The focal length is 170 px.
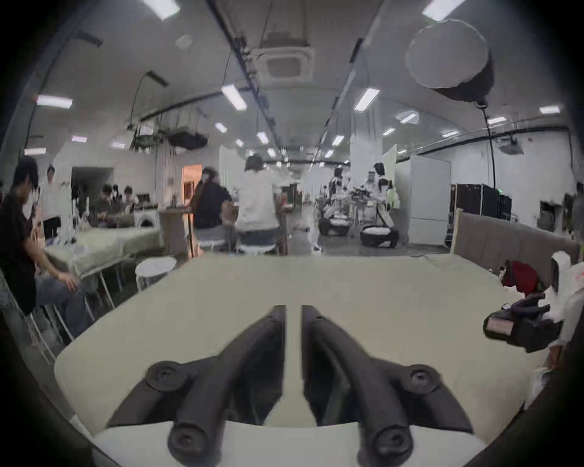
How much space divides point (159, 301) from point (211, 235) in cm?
103.6

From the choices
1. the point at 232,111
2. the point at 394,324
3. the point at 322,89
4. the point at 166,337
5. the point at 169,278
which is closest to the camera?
the point at 166,337

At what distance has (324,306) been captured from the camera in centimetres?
57.1

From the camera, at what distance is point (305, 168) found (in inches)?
288.61

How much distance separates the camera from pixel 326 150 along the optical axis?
7.197 m

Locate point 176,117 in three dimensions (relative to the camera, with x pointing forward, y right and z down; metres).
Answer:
(5.052, -4.805, -4.840)

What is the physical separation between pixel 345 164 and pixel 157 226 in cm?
743.6

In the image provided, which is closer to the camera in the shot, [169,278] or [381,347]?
[381,347]

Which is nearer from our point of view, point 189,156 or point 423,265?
point 423,265

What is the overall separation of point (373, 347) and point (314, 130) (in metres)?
8.685

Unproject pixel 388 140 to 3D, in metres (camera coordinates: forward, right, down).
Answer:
(6.653, 4.590, -4.482)

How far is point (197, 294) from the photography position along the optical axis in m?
0.610

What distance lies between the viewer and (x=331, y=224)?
3671 mm

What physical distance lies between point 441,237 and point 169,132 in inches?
337.47

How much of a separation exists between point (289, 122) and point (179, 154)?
5104mm

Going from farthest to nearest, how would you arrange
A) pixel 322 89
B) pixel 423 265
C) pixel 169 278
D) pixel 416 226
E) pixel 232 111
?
pixel 232 111 → pixel 322 89 → pixel 416 226 → pixel 423 265 → pixel 169 278

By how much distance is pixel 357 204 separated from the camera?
3.899 meters

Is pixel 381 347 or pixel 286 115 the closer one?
pixel 381 347

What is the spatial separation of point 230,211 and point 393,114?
300.98 inches

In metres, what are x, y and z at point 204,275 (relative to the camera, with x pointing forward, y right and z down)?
(0.781, -0.441, 0.206)

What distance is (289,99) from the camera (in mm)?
5384

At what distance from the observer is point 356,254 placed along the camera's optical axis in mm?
2540

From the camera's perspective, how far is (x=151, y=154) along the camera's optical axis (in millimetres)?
5052
